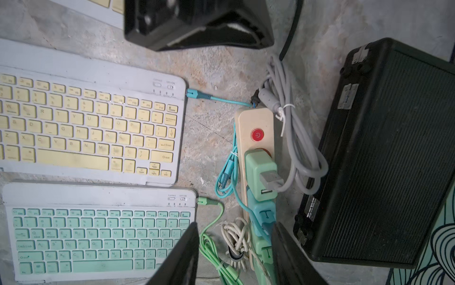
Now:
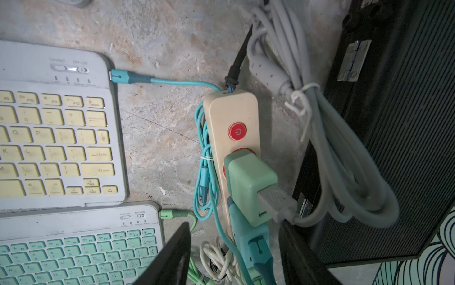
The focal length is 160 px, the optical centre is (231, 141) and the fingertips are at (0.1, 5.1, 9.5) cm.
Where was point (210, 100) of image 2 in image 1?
[240, 111]
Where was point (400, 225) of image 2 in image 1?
[393, 231]
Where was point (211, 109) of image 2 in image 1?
[240, 117]
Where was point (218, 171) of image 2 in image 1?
[241, 163]
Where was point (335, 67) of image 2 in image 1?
[336, 99]
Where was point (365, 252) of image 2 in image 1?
[364, 252]
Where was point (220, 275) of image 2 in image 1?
[237, 246]
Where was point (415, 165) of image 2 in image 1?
[398, 176]
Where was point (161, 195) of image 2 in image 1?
[200, 184]
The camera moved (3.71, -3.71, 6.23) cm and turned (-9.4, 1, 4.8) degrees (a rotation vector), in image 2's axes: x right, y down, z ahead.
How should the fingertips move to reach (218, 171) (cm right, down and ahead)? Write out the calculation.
Same point in image 1: (241, 163)
Lens distortion: small
Corrected for the turn = (241, 163) rotated by (9.4, -1, -4.8) degrees = (239, 136)
Parallax in y = 136 - 171 = -35 px
Pixels from centre = 136 - 141 = -5 px
Depth = (focal length × move down - pixels from centre × move ahead) / parallax = (160 × (-3.71) - (-5) × 6.23) / (-35) = (-593.6 - (-31.15)) / (-35) = -562.45 / (-35) = 16.1 cm
Right of the camera ≈ -1.3 cm
Down from the camera ≈ 2.8 cm
From the fingertips = (right, down, depth) - fingertips = (-1.3, 2.8, 16.1) - (0.1, 5.1, 9.5) = (-1.4, -2.3, 6.6) cm
Between the fingers? no
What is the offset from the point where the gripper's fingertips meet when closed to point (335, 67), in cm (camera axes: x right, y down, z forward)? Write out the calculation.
Same point in image 1: (336, 99)
Lens distortion: small
Corrected for the turn = (336, 99) rotated by (9.4, -1, -4.8) degrees = (333, 61)
Parallax in y = 61 - 67 = -6 px, too small to triangulate
Depth ≈ 17.3 cm
Right of the camera ≈ 11.3 cm
Down from the camera ≈ -7.4 cm
From the fingertips = (right, down, depth) - fingertips = (11.3, -7.4, 17.3) - (0.1, 5.1, 9.5) = (11.2, -12.5, 7.8) cm
Between the fingers? no
